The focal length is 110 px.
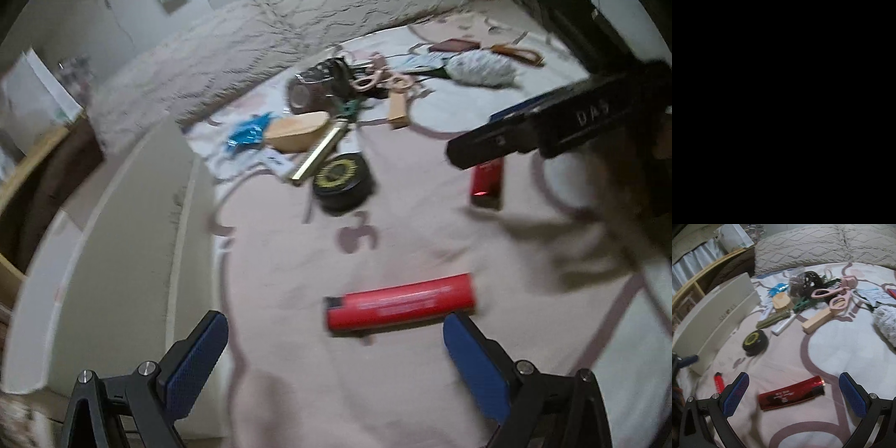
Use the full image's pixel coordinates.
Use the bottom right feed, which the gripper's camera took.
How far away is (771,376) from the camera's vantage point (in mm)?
135

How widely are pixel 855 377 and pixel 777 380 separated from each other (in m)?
0.094

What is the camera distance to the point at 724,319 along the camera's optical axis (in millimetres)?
258

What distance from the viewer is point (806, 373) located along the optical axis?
0.118m

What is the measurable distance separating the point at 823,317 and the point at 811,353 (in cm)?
6.2

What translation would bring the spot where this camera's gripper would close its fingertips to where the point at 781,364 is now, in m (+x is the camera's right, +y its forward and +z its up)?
(-0.017, 0.017, 0.006)

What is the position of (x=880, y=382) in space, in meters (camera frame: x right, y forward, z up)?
(0.099, 0.068, -0.048)

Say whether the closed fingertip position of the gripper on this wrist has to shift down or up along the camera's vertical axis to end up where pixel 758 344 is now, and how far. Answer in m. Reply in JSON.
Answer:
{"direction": "up", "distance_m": 0.032}

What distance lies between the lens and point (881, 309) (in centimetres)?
9.2

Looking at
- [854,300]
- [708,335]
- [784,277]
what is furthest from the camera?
[784,277]

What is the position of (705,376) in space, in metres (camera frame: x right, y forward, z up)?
(-0.197, 0.196, -0.095)

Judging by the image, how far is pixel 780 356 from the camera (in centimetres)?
15.2

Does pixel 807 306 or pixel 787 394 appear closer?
pixel 787 394

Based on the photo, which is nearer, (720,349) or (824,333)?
(824,333)

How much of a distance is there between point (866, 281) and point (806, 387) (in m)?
0.298

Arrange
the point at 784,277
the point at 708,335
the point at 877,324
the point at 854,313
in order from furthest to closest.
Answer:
the point at 784,277 → the point at 708,335 → the point at 854,313 → the point at 877,324

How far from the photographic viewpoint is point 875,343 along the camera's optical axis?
0.098m

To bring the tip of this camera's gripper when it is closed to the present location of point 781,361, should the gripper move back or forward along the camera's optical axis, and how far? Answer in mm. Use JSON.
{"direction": "forward", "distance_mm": 21}

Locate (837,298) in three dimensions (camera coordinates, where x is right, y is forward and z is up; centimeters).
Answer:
(9.2, 16.2, 6.8)

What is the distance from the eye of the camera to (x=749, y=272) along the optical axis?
0.685 meters

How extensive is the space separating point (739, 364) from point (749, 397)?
68 mm

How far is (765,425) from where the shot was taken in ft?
0.297

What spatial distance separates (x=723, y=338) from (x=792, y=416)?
261 millimetres

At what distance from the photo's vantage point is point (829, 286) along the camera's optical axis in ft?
0.654

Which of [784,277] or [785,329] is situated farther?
[784,277]

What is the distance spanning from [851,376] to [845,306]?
4.39 inches

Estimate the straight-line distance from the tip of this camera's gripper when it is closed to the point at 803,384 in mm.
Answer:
25
